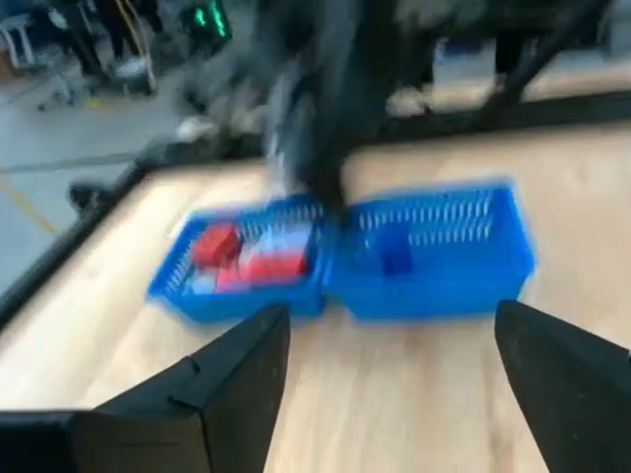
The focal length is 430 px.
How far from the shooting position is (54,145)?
3554mm

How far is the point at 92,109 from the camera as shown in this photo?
4.058 metres

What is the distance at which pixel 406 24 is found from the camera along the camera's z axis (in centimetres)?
18.7

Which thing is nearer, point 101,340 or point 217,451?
point 217,451

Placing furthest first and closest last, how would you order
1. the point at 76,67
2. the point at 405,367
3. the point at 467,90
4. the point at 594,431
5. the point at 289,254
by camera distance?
the point at 76,67
the point at 467,90
the point at 289,254
the point at 405,367
the point at 594,431

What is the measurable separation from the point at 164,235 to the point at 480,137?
0.407 metres

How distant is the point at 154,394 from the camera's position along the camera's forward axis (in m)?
0.064

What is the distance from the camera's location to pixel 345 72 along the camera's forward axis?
0.166m

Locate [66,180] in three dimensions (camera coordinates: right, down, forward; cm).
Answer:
(-163.7, -36.9, 295.3)

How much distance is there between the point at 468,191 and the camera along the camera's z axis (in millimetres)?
358

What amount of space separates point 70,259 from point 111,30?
14.686ft

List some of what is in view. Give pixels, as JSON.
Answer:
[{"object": "blue tray", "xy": [454, 264]}]

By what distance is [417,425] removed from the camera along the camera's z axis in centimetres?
27.5

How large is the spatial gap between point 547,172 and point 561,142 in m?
0.065

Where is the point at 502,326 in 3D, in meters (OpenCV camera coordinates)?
(0.046, 0.022, 0.100)

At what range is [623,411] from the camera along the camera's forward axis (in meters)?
0.059

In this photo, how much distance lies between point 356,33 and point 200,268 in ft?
0.897

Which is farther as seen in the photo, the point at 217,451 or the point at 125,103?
the point at 125,103
